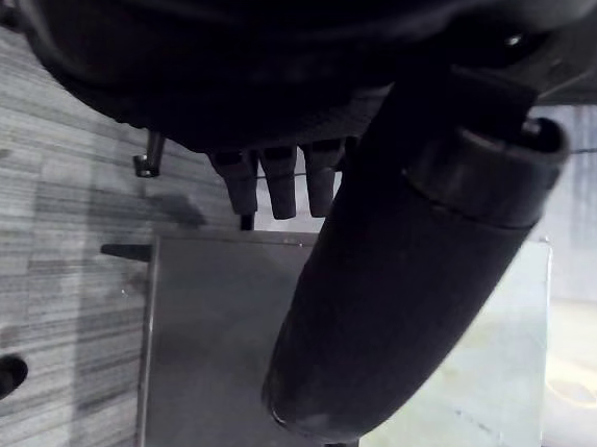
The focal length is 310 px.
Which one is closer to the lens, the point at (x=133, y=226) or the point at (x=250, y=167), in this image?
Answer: I'd say the point at (x=250, y=167).
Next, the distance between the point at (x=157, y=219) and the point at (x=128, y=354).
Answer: Close to 340 millimeters.
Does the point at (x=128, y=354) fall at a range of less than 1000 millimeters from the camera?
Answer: Yep
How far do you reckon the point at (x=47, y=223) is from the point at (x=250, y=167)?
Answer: approx 695 millimeters
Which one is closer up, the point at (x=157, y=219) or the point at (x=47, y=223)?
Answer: The point at (x=47, y=223) sits closer.
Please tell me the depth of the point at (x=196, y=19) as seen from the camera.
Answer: Depth: 43 millimeters.
